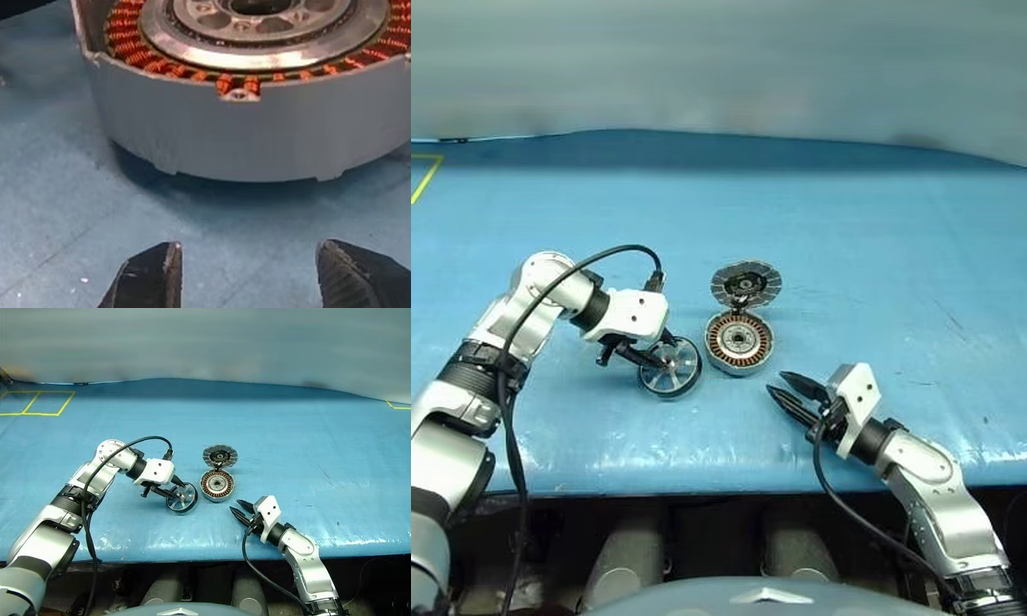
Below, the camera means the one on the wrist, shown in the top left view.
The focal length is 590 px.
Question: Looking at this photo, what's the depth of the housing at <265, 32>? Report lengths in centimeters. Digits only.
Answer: 14

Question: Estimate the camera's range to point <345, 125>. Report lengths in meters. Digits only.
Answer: 0.12

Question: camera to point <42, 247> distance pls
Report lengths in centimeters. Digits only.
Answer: 13

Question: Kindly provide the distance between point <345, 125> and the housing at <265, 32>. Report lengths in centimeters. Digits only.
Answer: 4

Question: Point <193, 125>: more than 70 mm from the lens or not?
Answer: Yes.

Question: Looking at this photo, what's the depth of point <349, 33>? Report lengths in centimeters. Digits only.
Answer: 14

